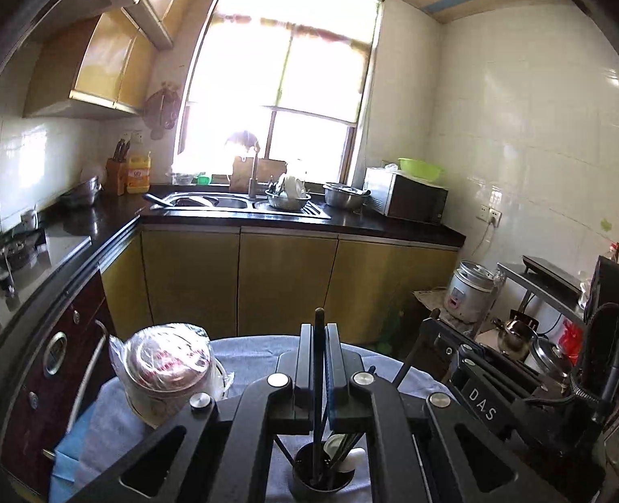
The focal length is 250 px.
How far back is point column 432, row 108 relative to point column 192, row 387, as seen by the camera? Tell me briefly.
Around 125.7 cm deeper.
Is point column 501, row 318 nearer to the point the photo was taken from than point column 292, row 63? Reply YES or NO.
YES
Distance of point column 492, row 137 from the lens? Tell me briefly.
107.9 cm or so.
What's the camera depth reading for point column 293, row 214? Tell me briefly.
108.9 cm or so.
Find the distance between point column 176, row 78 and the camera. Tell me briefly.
Roughly 104.2 cm from the viewpoint.
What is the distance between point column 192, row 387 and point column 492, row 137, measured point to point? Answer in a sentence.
That's roughly 173.4 cm.
